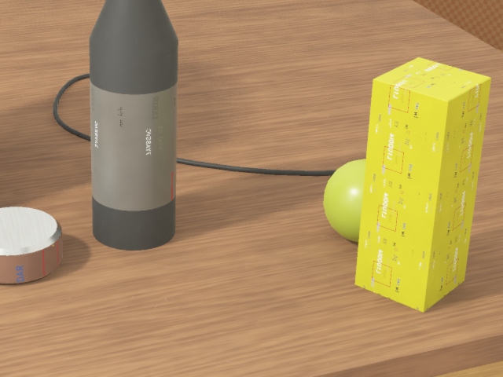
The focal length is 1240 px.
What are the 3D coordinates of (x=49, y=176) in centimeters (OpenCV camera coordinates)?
(-20.2, -1.2, 124.1)

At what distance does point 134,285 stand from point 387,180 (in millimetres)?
233

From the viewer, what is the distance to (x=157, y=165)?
1083 mm

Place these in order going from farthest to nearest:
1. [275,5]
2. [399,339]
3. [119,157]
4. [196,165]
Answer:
[275,5]
[196,165]
[119,157]
[399,339]

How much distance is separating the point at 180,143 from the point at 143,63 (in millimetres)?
297

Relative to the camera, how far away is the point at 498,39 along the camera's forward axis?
4.49 m

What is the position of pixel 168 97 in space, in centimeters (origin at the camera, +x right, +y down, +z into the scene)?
(-7.1, -7.8, 106.4)

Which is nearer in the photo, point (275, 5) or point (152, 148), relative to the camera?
point (152, 148)

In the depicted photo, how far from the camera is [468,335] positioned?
1007 millimetres

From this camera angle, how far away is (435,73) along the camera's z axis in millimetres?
1005

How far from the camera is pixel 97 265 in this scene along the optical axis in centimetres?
108.4

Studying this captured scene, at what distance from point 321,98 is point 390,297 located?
453mm

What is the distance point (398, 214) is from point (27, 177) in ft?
1.34

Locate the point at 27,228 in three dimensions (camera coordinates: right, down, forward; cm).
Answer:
(-19.2, 3.4, 106.8)

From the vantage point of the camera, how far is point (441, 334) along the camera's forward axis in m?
1.01

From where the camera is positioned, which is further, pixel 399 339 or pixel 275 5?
pixel 275 5

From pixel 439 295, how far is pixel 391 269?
0.05 meters

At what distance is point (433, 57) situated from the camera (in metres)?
1.60

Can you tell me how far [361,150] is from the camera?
4.359ft

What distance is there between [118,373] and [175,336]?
6.7 centimetres

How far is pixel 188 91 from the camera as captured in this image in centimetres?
146.1

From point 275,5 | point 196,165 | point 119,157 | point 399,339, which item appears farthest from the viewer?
point 275,5

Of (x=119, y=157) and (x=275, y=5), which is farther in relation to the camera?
(x=275, y=5)
